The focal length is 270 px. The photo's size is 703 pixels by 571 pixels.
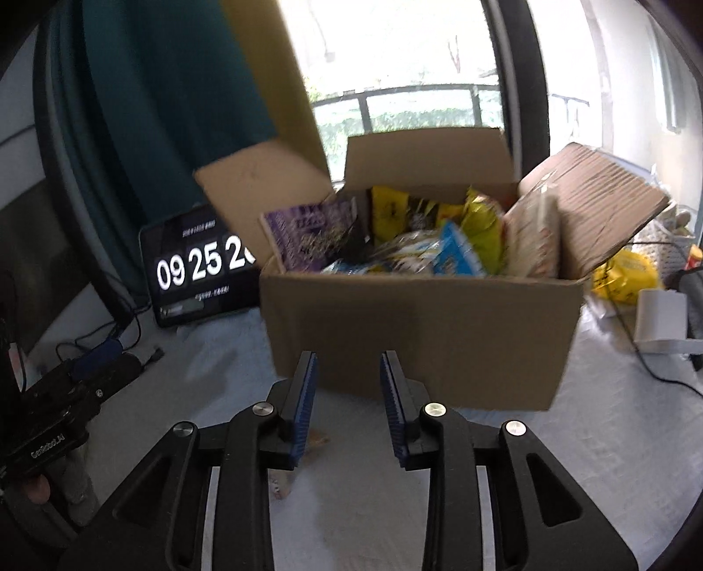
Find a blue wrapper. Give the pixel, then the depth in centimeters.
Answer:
(457, 254), 23.4 centimeters

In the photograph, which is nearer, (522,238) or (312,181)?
(522,238)

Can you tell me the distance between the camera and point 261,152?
28.3 cm

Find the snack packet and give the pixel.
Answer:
(284, 481)

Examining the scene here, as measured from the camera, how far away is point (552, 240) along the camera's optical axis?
0.18m

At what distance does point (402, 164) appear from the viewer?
0.37 meters

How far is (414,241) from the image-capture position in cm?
28.9

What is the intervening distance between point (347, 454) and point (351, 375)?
0.07m

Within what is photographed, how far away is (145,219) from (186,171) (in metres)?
0.17

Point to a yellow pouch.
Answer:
[624,276]

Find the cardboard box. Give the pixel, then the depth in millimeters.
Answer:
(422, 334), 193 millimeters

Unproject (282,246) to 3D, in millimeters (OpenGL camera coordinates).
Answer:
(-64, 40, -260)

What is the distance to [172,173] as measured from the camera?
34.0cm

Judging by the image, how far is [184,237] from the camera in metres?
0.36

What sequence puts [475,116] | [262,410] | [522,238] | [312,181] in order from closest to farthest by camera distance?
[262,410] < [522,238] < [312,181] < [475,116]

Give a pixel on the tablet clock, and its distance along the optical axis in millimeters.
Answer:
(198, 267), 371 millimeters

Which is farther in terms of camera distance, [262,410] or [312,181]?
[312,181]

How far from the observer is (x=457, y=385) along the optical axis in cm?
20.6

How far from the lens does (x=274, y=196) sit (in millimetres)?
275

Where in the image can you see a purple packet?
(312, 236)

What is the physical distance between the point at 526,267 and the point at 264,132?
0.34 meters

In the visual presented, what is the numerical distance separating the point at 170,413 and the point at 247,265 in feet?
0.78

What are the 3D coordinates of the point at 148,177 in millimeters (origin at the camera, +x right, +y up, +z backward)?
(-348, 191, -347)
